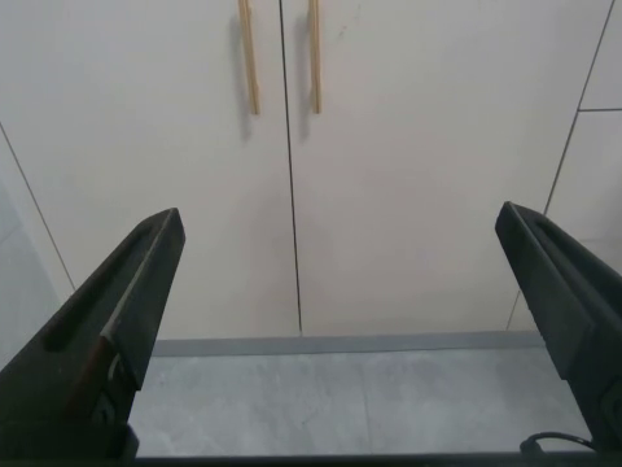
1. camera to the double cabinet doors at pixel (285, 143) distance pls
59.4 cm
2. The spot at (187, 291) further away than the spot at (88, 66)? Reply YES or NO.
YES
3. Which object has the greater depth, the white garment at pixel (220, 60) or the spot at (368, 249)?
not in the image
